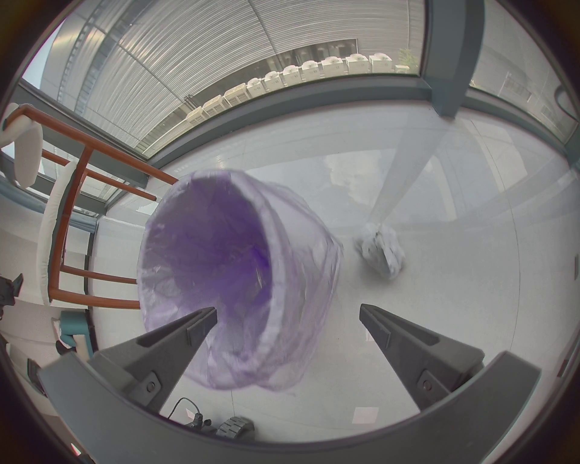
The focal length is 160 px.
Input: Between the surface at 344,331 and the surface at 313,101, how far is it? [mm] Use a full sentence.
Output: A string stretched from the surface at 313,101 to the surface at 344,331 would measure 609 millimetres.
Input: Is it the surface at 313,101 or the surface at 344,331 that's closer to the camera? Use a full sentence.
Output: The nearer to the camera, of the surface at 313,101 and the surface at 344,331, is the surface at 344,331.
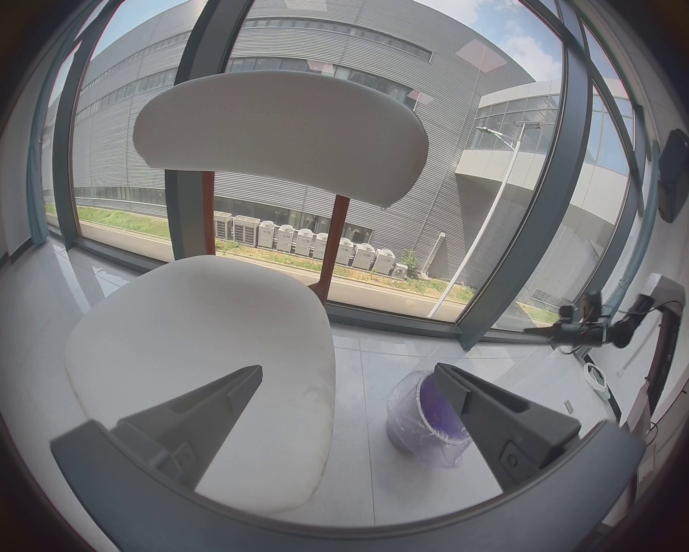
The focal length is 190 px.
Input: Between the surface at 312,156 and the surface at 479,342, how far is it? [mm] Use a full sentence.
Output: A string stretched from the surface at 479,342 to the surface at 312,156 would measure 1325 millimetres.
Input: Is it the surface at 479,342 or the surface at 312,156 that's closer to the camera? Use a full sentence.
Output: The nearer to the camera, of the surface at 479,342 and the surface at 312,156, is the surface at 312,156.
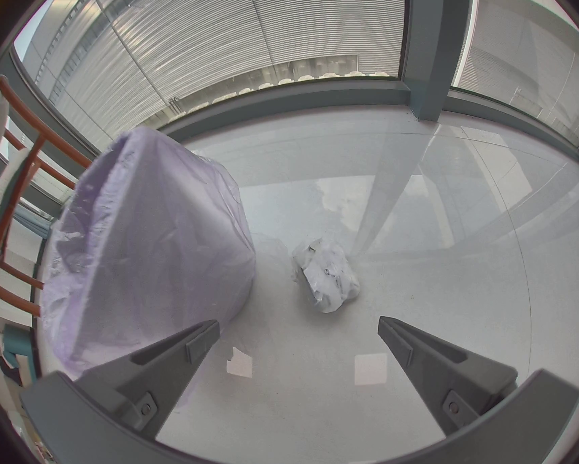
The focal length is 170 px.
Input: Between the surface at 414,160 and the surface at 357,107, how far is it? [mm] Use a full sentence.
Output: A string stretched from the surface at 357,107 to the surface at 414,160 would measure 228 millimetres.
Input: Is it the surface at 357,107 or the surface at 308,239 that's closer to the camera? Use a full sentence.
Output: The nearer to the camera, of the surface at 357,107 and the surface at 308,239, is the surface at 308,239.
